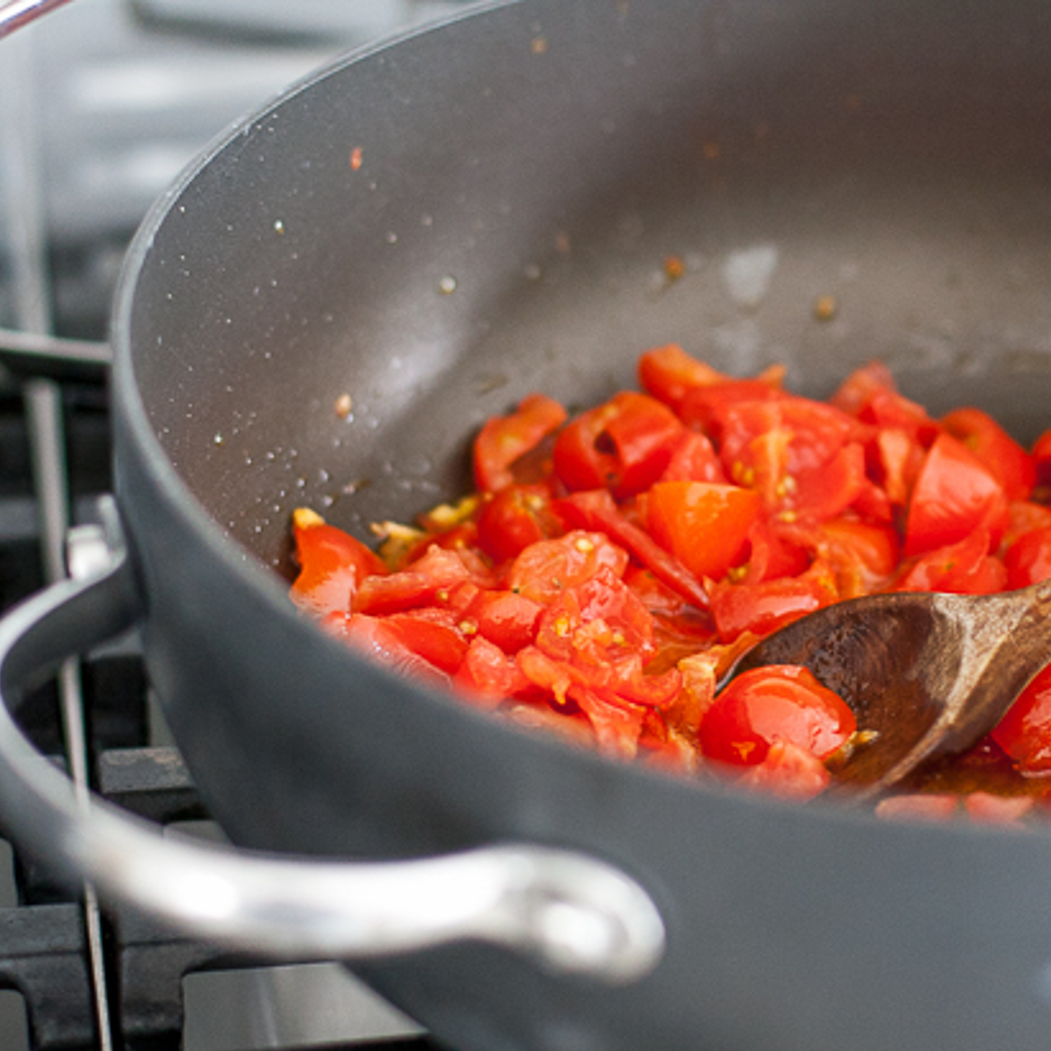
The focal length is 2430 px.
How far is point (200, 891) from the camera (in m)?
0.29
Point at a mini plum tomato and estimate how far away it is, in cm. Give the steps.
Position in the image: (773, 717)
Opposite edges: (701, 724), (850, 709)
Size in the image = √((850 − 701)² + (724 − 709)²) = 150 px
True size ≈ 2.5 cm
Distance = focal length × true size / size in the image = 2430 × 2.5 / 150 = 40.5 cm
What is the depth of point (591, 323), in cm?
49.7
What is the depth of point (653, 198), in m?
0.49
